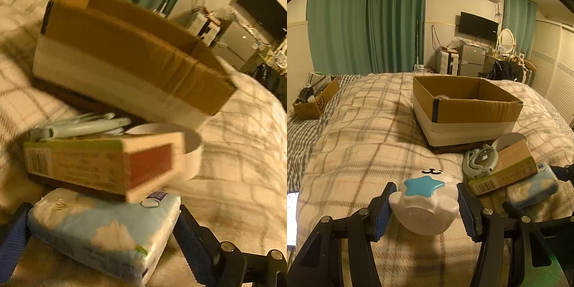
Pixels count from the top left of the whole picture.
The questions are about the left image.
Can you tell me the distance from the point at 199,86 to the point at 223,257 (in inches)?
6.51

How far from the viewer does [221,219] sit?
4.99 inches

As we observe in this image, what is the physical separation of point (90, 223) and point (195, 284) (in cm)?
7.3

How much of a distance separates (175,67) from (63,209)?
0.16 metres

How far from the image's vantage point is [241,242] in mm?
116

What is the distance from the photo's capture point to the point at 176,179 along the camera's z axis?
17.0cm

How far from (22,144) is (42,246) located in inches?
3.44

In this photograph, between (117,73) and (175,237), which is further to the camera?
(117,73)

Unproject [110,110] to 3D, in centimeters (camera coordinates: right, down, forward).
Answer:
(-3.7, -3.8, 21.7)

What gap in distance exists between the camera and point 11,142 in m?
0.13

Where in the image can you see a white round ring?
(193, 146)

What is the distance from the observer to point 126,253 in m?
0.07

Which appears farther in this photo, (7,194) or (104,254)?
(7,194)

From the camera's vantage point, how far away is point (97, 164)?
0.307ft

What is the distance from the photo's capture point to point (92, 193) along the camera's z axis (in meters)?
0.10

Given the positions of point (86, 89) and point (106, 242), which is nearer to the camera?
point (106, 242)

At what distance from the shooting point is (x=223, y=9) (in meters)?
1.71

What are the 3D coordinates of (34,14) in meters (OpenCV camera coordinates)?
(-0.168, -0.223, 0.236)
